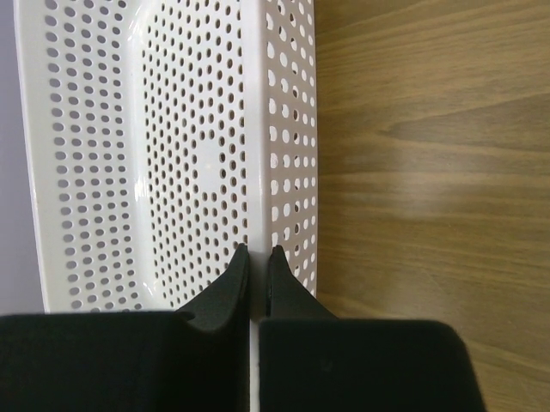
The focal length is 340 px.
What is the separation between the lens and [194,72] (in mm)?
239

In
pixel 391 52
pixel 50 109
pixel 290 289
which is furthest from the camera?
pixel 50 109

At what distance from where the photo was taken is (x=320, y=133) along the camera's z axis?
21.8cm

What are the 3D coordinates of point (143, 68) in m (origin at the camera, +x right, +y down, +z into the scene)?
(-0.113, -0.120, 0.280)

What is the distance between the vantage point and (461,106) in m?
0.173

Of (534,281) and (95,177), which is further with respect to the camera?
(95,177)

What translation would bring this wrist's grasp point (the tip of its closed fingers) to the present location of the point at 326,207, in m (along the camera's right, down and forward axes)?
(0.038, -0.019, 0.072)

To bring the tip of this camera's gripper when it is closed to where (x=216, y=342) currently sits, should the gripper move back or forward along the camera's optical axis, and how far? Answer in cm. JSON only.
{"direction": "back", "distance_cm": 10.6}

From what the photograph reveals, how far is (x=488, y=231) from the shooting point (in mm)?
172

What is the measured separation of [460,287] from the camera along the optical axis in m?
0.182

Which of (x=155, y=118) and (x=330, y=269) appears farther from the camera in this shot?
(x=155, y=118)

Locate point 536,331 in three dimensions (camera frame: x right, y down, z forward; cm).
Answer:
(12.9, 6.0, 16.6)

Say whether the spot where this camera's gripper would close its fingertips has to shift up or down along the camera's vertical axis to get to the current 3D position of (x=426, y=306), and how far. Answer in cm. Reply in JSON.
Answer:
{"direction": "down", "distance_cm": 3.9}

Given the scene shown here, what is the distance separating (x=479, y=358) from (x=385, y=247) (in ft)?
0.251

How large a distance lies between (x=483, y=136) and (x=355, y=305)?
0.405 feet

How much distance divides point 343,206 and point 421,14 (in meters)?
0.114

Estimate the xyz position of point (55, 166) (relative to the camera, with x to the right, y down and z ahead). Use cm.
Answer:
(-16.8, -3.4, 25.1)

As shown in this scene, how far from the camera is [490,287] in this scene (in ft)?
0.572

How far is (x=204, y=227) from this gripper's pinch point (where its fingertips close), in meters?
0.112

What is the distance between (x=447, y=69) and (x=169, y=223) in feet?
0.727

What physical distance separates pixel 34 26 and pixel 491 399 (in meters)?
0.373

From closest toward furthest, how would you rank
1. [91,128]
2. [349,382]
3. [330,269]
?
[349,382] < [330,269] < [91,128]

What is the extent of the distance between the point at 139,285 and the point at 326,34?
0.844ft

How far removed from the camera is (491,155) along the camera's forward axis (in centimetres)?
16.8

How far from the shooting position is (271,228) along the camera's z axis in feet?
0.427

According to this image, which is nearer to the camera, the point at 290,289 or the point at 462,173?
the point at 290,289

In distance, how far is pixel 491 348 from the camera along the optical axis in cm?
17.7
